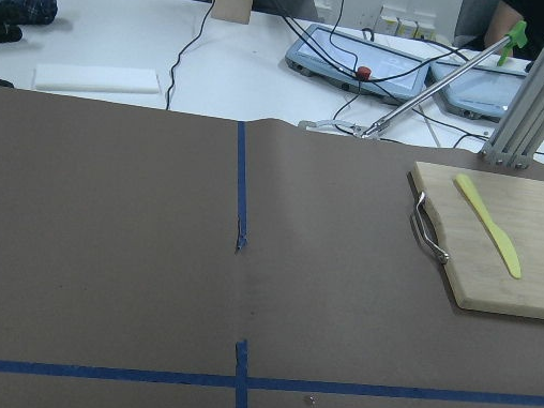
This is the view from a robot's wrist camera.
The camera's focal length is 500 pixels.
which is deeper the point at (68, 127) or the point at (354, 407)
the point at (68, 127)

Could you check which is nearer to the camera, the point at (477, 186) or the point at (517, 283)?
the point at (517, 283)

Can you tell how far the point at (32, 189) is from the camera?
20.8 inches

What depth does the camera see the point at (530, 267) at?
22.4 inches

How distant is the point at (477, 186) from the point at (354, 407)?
14.9 inches

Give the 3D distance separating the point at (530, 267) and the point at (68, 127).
22.6 inches

